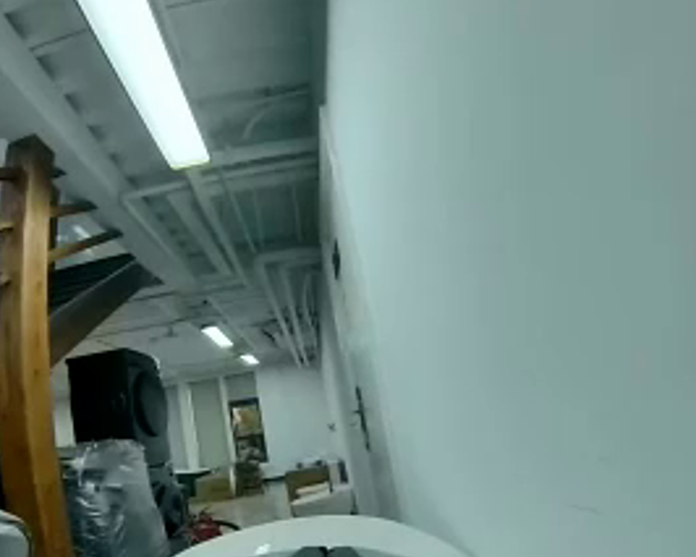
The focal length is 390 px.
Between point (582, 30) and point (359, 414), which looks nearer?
point (582, 30)

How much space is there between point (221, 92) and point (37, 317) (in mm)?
1215

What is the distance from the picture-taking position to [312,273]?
3.191m

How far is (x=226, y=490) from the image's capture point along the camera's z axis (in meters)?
3.575

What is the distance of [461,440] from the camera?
0.563 metres

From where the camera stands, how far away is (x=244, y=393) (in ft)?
12.658

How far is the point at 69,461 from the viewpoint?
129.9cm

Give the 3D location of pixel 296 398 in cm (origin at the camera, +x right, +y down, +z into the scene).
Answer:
(-51.8, 120.7, 385.5)

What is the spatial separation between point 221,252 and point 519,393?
2528 millimetres

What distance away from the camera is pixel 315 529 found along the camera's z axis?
83.0cm

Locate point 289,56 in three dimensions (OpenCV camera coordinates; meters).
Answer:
(-0.240, -0.953, 1.635)

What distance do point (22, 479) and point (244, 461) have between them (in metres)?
2.959

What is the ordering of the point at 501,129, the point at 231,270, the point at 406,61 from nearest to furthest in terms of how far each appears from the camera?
1. the point at 501,129
2. the point at 406,61
3. the point at 231,270

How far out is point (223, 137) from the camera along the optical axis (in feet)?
6.518

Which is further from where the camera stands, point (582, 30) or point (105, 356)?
point (105, 356)

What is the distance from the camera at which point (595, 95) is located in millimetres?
244

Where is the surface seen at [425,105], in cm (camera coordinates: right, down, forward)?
(10.6, -24.1, 54.5)

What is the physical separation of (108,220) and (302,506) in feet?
9.336

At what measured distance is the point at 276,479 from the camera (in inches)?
151.14

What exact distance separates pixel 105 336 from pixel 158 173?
2.434 metres

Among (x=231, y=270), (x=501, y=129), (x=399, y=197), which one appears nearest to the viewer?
(x=501, y=129)

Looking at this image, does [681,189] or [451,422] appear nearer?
[681,189]

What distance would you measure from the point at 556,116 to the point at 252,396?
3.967 meters
